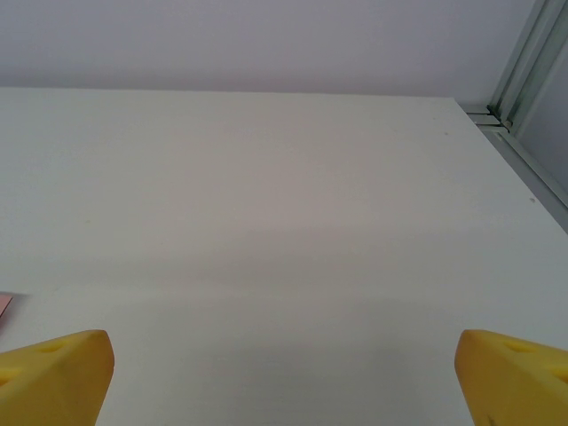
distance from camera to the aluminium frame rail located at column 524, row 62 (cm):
41.7
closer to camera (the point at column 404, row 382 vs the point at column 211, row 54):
point at column 404, row 382
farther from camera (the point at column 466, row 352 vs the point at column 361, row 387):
point at column 361, row 387
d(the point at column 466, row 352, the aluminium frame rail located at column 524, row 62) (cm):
46.3
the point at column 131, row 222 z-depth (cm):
25.5
